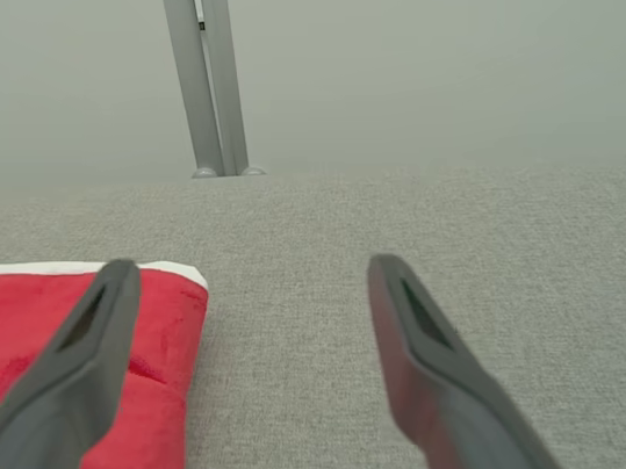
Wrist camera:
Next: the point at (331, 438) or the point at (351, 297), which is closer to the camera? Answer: point at (331, 438)
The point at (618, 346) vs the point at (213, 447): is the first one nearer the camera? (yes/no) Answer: no
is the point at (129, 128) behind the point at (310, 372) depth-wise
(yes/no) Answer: yes
